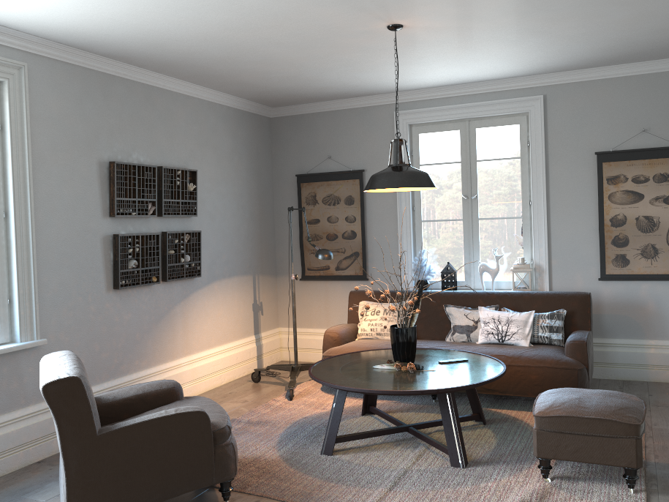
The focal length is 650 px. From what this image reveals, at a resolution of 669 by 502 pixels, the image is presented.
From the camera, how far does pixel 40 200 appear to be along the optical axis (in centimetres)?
432

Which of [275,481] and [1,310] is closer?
[275,481]

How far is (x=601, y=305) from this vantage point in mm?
5751

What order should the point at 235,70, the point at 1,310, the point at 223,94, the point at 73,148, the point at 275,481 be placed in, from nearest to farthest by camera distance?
1. the point at 275,481
2. the point at 1,310
3. the point at 73,148
4. the point at 235,70
5. the point at 223,94

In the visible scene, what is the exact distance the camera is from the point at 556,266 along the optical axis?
590cm

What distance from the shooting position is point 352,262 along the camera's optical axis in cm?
671

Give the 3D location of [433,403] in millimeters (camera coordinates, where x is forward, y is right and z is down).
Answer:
(5131, 780, 1204)

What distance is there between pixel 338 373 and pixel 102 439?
159 centimetres

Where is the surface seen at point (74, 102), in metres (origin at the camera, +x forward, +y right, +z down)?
(4.59, -1.84, -1.05)

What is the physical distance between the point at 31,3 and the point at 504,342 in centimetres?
403

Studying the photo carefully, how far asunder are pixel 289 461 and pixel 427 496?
0.96 meters

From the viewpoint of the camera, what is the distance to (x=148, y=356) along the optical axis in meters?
5.25

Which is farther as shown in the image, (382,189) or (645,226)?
(645,226)

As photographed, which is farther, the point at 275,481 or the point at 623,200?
the point at 623,200

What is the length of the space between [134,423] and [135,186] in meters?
2.39

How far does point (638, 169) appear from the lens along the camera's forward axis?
553 centimetres

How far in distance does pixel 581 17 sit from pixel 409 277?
3.03 metres

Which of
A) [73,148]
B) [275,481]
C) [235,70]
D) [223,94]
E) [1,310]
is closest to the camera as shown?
[275,481]

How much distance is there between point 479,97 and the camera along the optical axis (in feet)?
20.0

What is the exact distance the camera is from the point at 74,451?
3028 mm

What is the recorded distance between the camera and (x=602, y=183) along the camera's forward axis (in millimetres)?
5655

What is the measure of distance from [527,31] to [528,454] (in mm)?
2801

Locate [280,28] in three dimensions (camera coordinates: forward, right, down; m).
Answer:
(4.20, -0.35, -1.45)
